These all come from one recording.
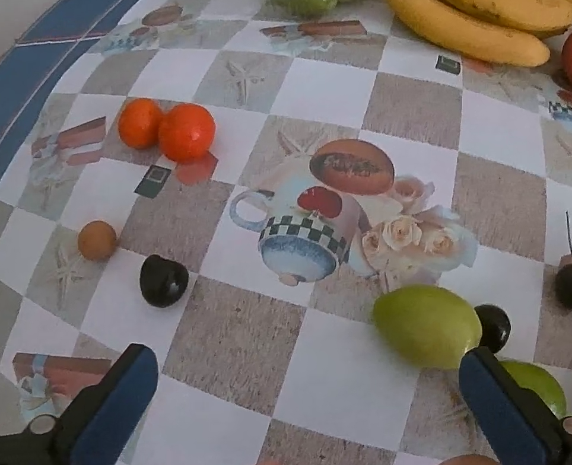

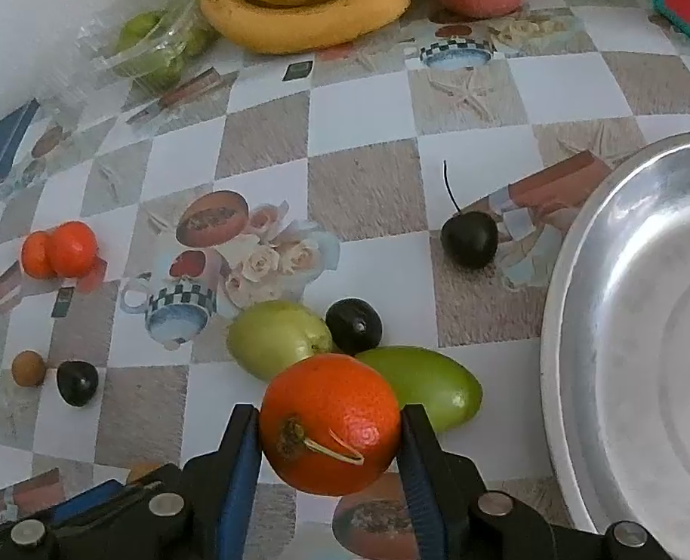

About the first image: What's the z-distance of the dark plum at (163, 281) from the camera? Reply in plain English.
Approximately 18.7 cm.
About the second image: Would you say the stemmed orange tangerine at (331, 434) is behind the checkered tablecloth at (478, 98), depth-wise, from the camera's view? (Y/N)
N
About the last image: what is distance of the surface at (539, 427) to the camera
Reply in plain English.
I'd estimate 17.6 cm.
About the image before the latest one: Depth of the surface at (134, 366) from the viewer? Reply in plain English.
About 9.2 cm from the camera.
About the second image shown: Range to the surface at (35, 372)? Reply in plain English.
Roughly 26.0 cm from the viewpoint.
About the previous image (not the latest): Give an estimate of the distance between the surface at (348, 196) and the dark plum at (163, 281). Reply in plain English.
~11.7 cm
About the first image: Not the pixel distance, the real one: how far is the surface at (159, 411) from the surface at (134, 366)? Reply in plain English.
About 10.6 cm apart.
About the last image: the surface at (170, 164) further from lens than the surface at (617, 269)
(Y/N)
Y
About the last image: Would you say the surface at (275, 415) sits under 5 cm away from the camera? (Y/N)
N
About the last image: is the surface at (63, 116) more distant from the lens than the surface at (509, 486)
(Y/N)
Y
